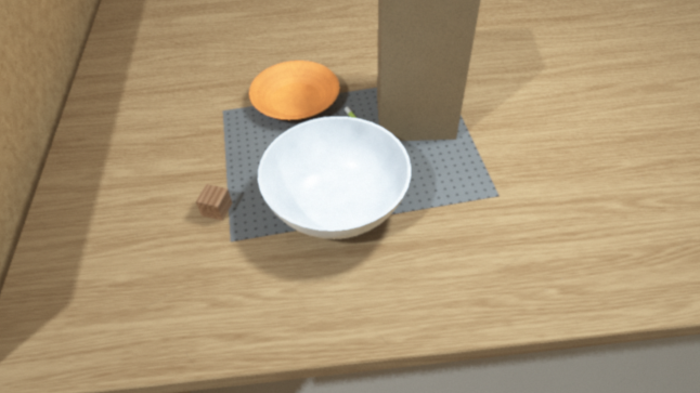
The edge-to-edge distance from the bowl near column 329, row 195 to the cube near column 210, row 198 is 0.057 meters.
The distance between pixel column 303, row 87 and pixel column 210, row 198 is 0.278 meters.
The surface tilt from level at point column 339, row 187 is 0 degrees.
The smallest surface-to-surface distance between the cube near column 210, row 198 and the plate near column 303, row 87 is 0.152 meters.
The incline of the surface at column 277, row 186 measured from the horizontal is 55 degrees.
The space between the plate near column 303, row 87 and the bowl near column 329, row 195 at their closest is 0.069 meters.
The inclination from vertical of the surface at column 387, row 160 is 30 degrees.
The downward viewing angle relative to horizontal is 51 degrees.
